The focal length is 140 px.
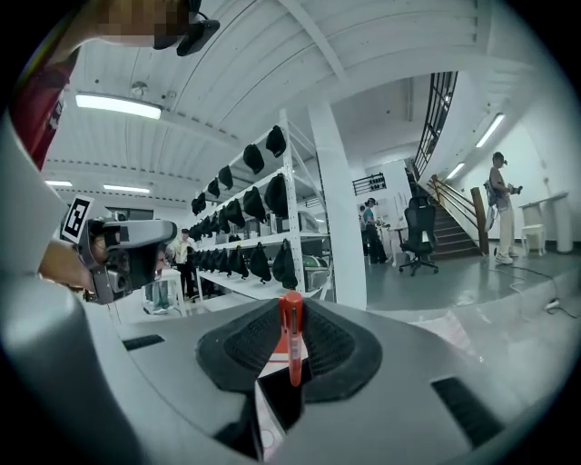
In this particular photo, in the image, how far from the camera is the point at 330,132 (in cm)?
116.1

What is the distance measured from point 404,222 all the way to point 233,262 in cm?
341.3

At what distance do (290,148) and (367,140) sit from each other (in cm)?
566.2

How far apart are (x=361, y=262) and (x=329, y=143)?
1128 millimetres

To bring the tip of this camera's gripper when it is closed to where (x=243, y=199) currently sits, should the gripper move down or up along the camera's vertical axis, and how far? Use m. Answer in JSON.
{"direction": "up", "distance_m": 0.284}

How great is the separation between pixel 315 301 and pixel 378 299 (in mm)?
1634

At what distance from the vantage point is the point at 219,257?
1.208 meters

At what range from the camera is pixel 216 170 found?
2.892 metres

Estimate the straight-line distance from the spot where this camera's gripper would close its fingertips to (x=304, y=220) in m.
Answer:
0.920

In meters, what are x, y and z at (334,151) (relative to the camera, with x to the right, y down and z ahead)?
(0.392, -0.754, 1.142)

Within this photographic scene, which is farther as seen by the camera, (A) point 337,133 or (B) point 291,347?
(A) point 337,133

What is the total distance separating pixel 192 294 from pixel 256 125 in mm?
3581

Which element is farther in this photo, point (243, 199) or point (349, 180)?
point (349, 180)

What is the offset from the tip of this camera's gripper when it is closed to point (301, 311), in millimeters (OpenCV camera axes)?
(15, 12, -5)

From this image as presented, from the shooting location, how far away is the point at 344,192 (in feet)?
3.617

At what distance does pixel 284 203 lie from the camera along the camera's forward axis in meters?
0.811

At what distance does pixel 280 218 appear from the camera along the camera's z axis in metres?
1.114

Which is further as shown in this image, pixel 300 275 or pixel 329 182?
pixel 329 182

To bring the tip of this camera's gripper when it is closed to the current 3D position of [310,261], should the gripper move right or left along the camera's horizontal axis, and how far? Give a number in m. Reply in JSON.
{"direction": "right", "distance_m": 0.133}

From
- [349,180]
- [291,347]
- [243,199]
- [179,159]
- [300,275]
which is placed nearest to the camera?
[291,347]

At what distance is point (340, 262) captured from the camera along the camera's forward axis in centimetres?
108.3

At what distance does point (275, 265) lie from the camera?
0.766 meters

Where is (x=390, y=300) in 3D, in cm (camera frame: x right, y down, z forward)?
(102.2, 71.0, 115.7)

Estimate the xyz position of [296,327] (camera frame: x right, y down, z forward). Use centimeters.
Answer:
(0.3, 8.0, 10.2)

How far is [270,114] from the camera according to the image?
1673 millimetres

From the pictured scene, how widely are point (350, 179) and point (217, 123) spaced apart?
215.2 centimetres

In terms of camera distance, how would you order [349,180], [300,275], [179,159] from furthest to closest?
[179,159], [349,180], [300,275]
